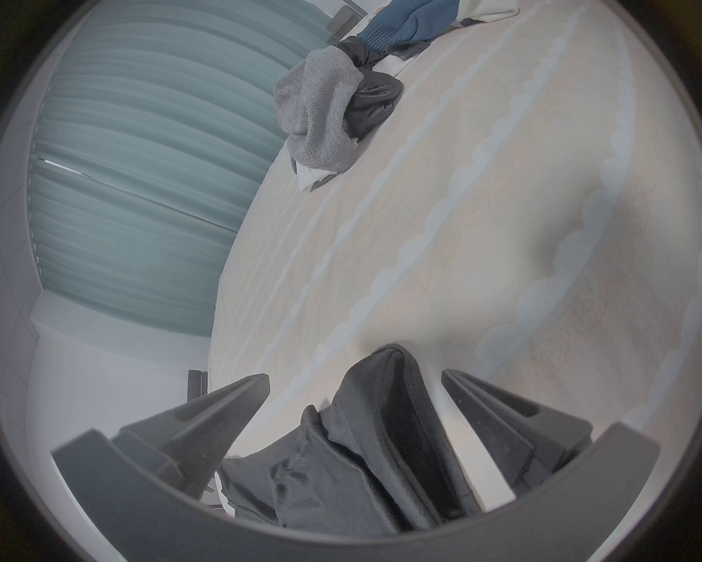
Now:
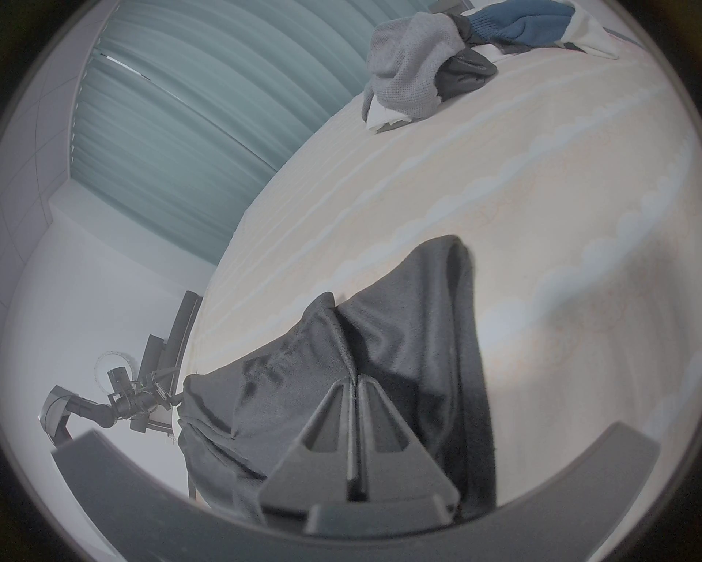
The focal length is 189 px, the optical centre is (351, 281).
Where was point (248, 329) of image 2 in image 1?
[261, 411]
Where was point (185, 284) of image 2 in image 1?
[186, 365]
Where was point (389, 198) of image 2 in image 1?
[338, 274]
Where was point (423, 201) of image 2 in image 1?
[366, 275]
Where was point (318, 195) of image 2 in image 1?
[279, 269]
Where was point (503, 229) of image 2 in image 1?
[438, 298]
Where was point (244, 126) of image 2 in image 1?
[192, 199]
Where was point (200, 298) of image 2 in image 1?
[204, 374]
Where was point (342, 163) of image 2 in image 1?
[290, 229]
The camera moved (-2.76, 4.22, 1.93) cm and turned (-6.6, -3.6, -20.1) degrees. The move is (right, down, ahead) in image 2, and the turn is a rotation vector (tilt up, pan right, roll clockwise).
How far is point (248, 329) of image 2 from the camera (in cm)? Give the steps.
In image 1: (261, 411)
Lens distortion: too large to triangulate
Depth by eye ≈ 23.5 cm
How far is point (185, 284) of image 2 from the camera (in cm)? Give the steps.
In image 1: (186, 365)
Lens distortion: too large to triangulate
Depth by eye ≈ 179.3 cm
